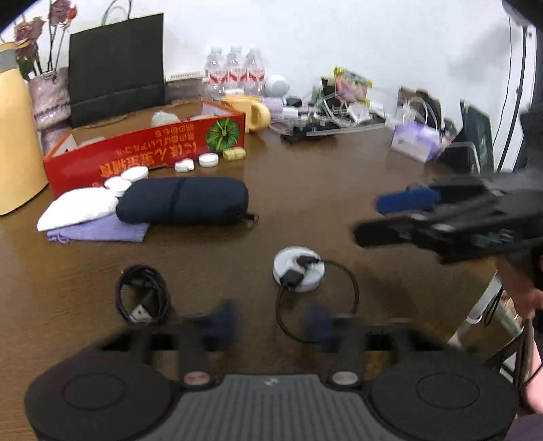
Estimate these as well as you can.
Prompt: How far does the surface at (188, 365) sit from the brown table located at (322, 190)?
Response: about 285 mm

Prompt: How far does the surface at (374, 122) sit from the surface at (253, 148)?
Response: about 586 mm

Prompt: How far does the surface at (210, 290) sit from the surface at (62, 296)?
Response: about 137 mm

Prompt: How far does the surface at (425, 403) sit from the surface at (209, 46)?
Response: about 825 mm

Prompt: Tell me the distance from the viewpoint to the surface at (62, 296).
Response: about 156 mm

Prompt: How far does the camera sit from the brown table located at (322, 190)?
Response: about 315 mm

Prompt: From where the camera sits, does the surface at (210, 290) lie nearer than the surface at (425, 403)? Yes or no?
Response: no

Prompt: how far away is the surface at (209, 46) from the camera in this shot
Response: about 551 mm

